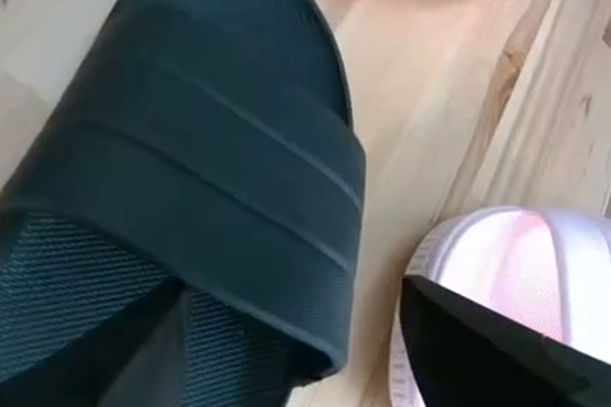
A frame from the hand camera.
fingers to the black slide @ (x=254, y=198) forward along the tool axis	2 cm
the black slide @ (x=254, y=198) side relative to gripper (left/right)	left
